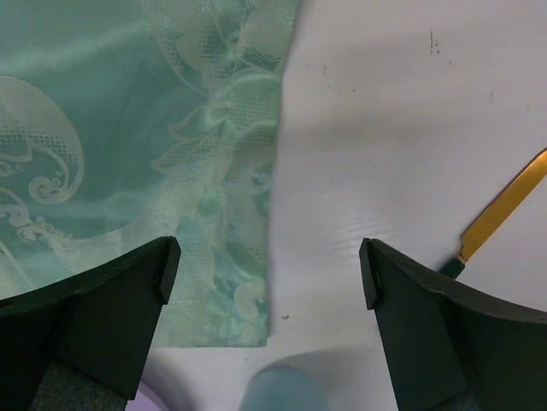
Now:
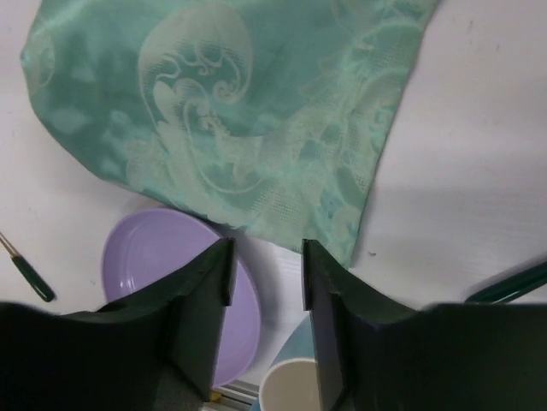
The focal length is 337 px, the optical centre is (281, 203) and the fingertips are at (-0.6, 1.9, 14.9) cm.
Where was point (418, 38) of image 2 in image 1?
[278, 88]
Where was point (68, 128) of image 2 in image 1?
out of view
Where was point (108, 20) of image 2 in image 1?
out of view
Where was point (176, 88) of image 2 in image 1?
out of view
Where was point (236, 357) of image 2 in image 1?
out of view
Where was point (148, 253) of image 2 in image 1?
out of view
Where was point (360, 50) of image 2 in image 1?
[218, 108]
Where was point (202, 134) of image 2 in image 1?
[31, 249]
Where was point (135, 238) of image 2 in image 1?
out of view
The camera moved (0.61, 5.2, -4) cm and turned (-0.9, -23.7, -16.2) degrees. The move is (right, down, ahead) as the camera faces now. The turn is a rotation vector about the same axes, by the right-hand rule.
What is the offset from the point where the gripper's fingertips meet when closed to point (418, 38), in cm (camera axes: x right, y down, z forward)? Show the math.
Same point in image 1: (278, 88)
Lens distortion: small
With the camera's turn undone = (278, 88) rotated by (0.9, 23.7, 16.2) degrees = (463, 95)
Shift in y = 95 − 38 = 57 px
Pixels from centre = 95 − 203 = -108 px
Depth = (focal length × move down − pixels from centre × move ahead) / shift = (337 × 5.2 − (-108) × (-4)) / 57 = (1752.4 − 432) / 57 = 1320.4 / 57 = 23.2 cm
Right of the camera ≈ 9.6 cm
Down from the camera ≈ -11.4 cm
Offset = (right, down, depth) − fingertips = (9.6, -11.4, 23.2) − (-0.6, 1.9, 14.9) = (10.2, -13.3, 8.3) cm
Between the fingers? no
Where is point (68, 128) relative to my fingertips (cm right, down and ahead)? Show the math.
Same point in image 1: out of view, so can't triangulate
Depth by eye ≈ 29.9 cm
Right of the camera ≈ -19.1 cm
Down from the camera ≈ -6.7 cm
Offset = (right, down, depth) − fingertips = (-19.1, -6.7, 29.9) − (-0.6, 1.9, 14.9) = (-18.5, -8.6, 15.0) cm
Between the fingers? no
